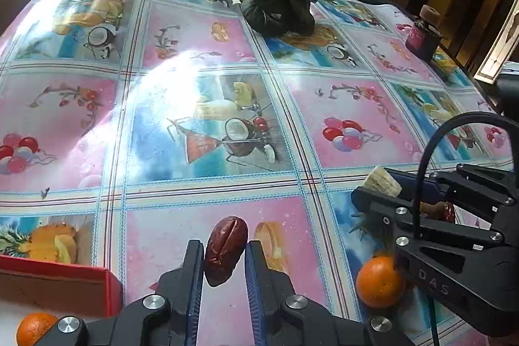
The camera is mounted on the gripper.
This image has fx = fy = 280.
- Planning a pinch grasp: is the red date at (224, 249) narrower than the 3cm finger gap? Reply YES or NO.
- YES
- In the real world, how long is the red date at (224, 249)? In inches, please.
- I'd guess 1.3in.
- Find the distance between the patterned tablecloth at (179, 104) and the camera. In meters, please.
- 0.246m from the camera.
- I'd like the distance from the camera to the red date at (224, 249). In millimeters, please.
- 117mm.
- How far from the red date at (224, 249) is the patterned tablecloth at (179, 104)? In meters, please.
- About 0.168m.
